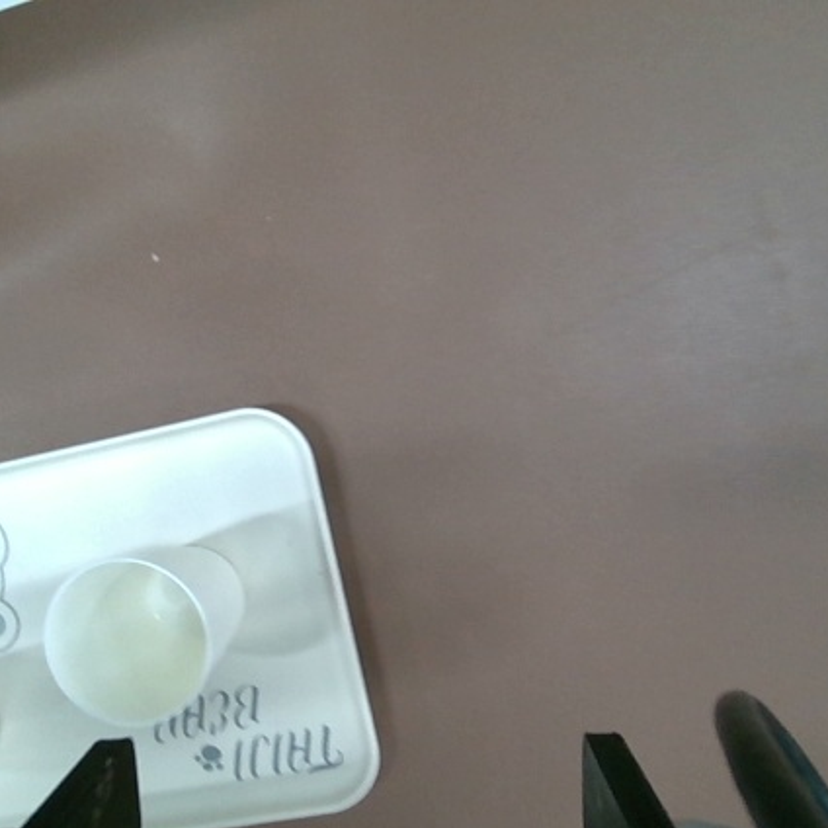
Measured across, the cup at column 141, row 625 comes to 9.2 centimeters.
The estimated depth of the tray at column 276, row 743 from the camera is 41.4 centimeters.
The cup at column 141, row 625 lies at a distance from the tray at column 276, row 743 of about 9.7 centimeters.
